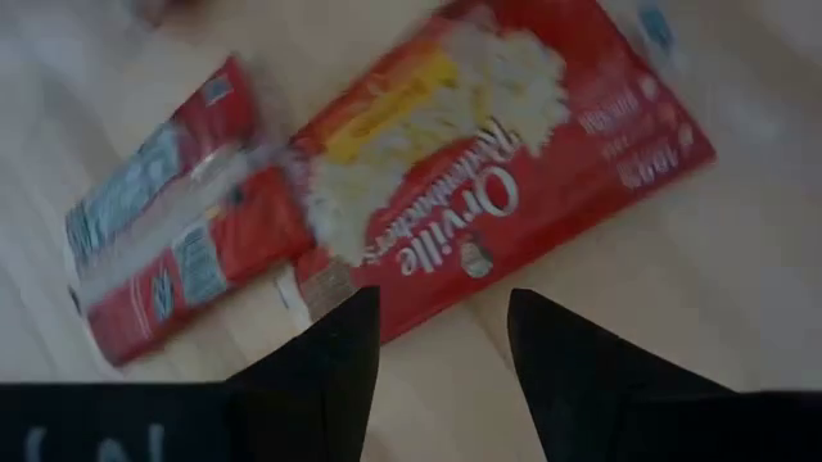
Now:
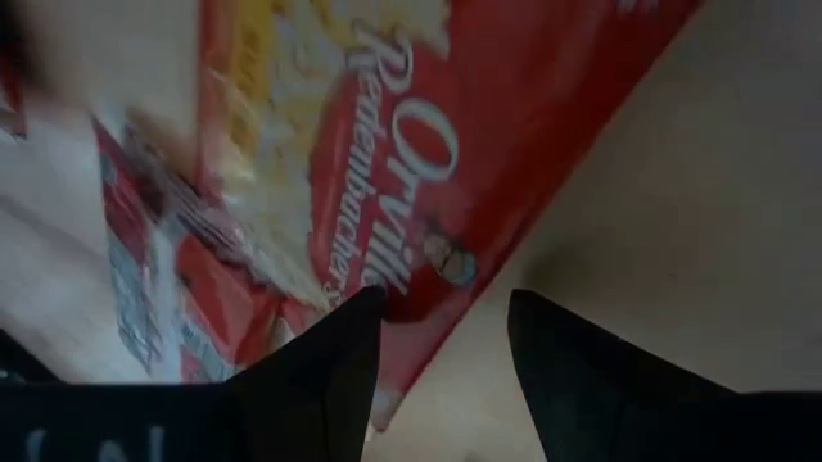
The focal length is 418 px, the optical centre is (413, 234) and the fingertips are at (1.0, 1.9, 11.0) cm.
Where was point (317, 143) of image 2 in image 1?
[424, 161]
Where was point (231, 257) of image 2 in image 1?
[295, 199]
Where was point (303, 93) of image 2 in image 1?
[435, 131]
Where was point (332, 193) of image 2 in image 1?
[413, 192]
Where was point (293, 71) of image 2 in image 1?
[436, 117]
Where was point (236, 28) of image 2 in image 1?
[411, 76]
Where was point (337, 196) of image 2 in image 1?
[415, 196]
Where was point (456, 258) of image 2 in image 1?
[480, 261]
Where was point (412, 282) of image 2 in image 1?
[440, 267]
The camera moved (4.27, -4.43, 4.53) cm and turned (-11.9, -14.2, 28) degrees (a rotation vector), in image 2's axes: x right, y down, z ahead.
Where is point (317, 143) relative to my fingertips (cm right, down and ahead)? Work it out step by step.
Same point in image 1: (424, 161)
Lens distortion: small
Without the rotation = (424, 161) rotated by (11.9, 14.2, -28) degrees = (469, 44)
Disparity in x = 469 - 317 = 152 px
Pixels from centre = 469 - 413 = 56 px
Depth = (focal length * move right - pixels from centre * move ahead) / disparity = (418 * 4.27 - 56 * 4.53) / 152 = (1784.86 - 253.68) / 152 = 1531.18 / 152 = 10.1 cm
Right of the camera = (x - centre x) * depth / focal length = (317 - 413) * 10.1 / 418 = -2.3 cm
Down from the camera = (y - centre y) * depth / focal length = (143 - 234) * 10.1 / 418 = -2.2 cm
From the fingertips = (right, down, depth) - fingertips = (-2.3, -2.2, 10.1) - (1.0, 1.9, 11.0) = (-3.3, -4.1, -0.9) cm
Would closing now pinch that exact spot? no
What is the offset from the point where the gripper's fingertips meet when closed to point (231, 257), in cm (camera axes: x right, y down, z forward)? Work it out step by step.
Same point in image 1: (295, 199)
Lens distortion: small
Without the rotation = (295, 199) rotated by (11.9, 14.2, -28) degrees = (373, 150)
Disparity in x = 373 - 231 = 142 px
Pixels from centre = 373 - 413 = -40 px
Depth = (focal length * move right - pixels from centre * move ahead) / disparity = (418 * 4.27 - (-40) * 4.53) / 142 = (1784.86 - (-181.2)) / 142 = 1966.06 / 142 = 13.8 cm
Right of the camera = (x - centre x) * depth / focal length = (231 - 413) * 13.8 / 418 = -6.0 cm
Down from the camera = (y - centre y) * depth / focal length = (257 - 234) * 13.8 / 418 = 0.8 cm
From the fingertips = (right, down, depth) - fingertips = (-6.0, 0.8, 13.8) - (1.0, 1.9, 11.0) = (-7.0, -1.1, 2.8) cm
Would closing now pinch that exact spot? no
